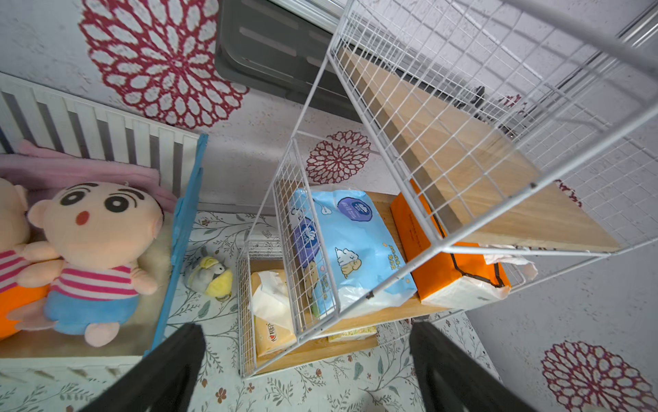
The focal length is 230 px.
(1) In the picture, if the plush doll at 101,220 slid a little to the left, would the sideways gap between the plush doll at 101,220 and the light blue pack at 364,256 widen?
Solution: yes
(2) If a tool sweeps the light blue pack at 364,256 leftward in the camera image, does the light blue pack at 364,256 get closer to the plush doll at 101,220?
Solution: yes
